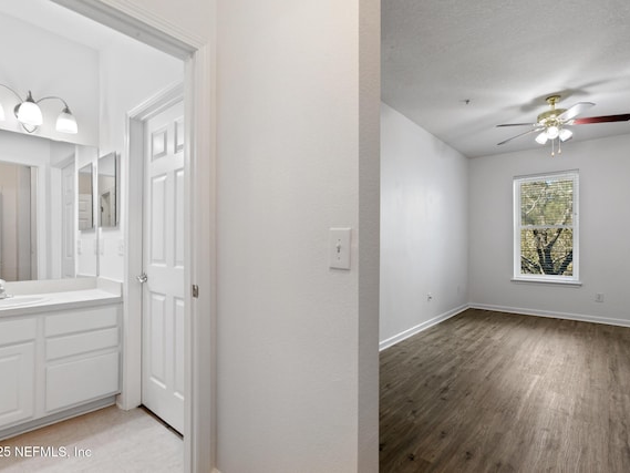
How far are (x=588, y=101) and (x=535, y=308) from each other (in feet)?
10.4

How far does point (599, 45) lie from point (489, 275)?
388cm

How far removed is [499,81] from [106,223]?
3612mm

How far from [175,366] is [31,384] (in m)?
0.87

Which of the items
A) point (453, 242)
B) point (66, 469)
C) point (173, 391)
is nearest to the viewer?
point (66, 469)

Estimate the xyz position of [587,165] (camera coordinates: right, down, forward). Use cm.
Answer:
(402, -105, 473)

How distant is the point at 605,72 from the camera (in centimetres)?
280

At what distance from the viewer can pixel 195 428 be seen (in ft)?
4.88

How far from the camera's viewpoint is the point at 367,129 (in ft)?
3.36

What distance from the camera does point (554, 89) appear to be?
10.3ft

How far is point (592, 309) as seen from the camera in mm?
4719

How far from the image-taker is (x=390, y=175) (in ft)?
12.1

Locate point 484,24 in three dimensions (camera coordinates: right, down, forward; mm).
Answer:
(1173, -1462, 2237)

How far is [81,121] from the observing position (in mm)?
2710

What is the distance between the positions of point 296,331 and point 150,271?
5.32ft

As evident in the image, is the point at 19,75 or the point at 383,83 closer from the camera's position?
the point at 19,75

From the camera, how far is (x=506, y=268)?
538 centimetres

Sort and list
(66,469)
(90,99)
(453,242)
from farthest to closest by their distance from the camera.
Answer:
(453,242)
(90,99)
(66,469)

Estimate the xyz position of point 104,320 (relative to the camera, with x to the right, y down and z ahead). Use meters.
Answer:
(-1.49, 0.60, 2.39)

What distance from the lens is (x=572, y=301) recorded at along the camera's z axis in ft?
15.9

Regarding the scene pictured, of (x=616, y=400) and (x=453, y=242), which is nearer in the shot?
(x=616, y=400)

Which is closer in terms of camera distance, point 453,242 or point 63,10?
point 63,10

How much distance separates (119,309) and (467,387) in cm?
280
